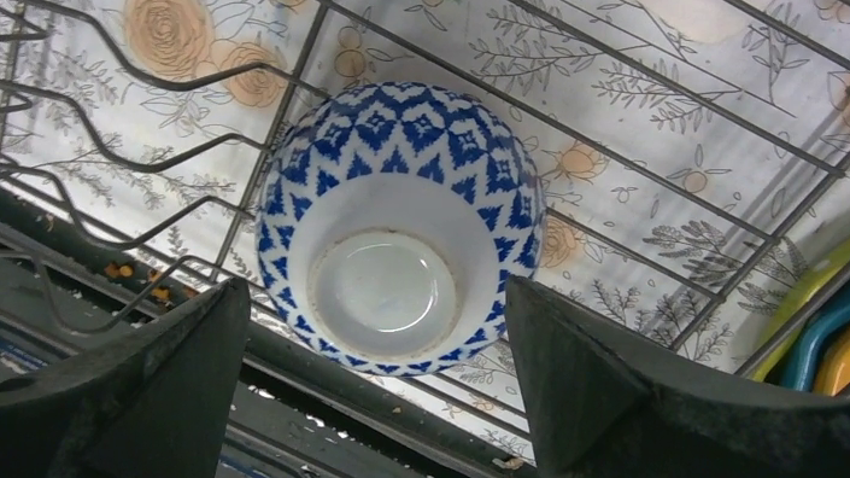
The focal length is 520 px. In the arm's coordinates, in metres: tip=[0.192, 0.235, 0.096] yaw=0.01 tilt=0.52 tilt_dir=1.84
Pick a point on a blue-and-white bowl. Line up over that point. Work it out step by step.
Blue-and-white bowl: pixel (398, 228)
Where the gripper would land: (380, 272)
Offset right in the image ≈ 0.004 m
Offset up in the image ≈ 0.013 m
Image right, in the arm's axes = (cos(yaw), sin(yaw)) = (cos(0.01), sin(0.01)) = (1.000, 0.010)
Image up, in the arm's axes = (-sin(yaw), cos(yaw)) = (-0.010, 1.000)
Move = offset right * image right + offset up * image up = 0.004 * (1.000, 0.010) + 0.013 * (-0.010, 1.000) = (0.004, 0.013) m
Goal = tip + move = (0.192, 0.235) + (0.004, 0.013) = (0.196, 0.248) m
Distance to move = sqrt(0.004^2 + 0.013^2) = 0.014 m
Lined up already (within 0.02 m)? 0.014 < 0.02, so yes
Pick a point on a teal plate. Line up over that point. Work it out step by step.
Teal plate: pixel (807, 353)
Where the gripper would land: (380, 272)
Offset right in the image ≈ 0.158 m
Offset up in the image ≈ -0.048 m
Image right, in the arm's axes = (cos(yaw), sin(yaw)) = (cos(0.01), sin(0.01)) = (1.000, 0.010)
Image up, in the arm's axes = (-sin(yaw), cos(yaw)) = (-0.010, 1.000)
Move = offset right * image right + offset up * image up = 0.158 * (1.000, 0.010) + (-0.048) * (-0.010, 1.000) = (0.158, -0.046) m
Goal = tip + move = (0.192, 0.235) + (0.158, -0.046) = (0.350, 0.189) m
Distance to move = sqrt(0.158^2 + (-0.046)^2) = 0.165 m
Lined up already (within 0.02 m)? 0.165 >= 0.02, so no
